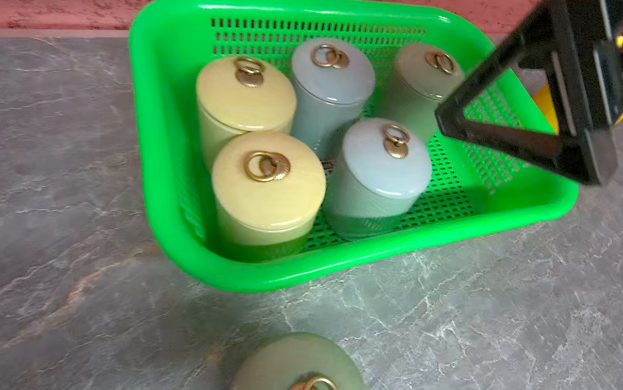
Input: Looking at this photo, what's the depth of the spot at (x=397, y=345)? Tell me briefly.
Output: 0.299 m.
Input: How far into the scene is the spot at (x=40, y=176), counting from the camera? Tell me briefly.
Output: It's about 0.316 m away.
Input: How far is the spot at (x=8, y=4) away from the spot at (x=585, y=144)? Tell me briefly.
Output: About 0.530 m.
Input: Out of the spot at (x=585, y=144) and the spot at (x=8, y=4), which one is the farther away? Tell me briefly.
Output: The spot at (x=8, y=4) is further away.
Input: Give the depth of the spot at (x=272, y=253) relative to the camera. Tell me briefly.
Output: I'd estimate 0.262 m.
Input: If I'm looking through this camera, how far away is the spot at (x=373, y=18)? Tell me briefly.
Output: The spot at (x=373, y=18) sits about 0.385 m away.
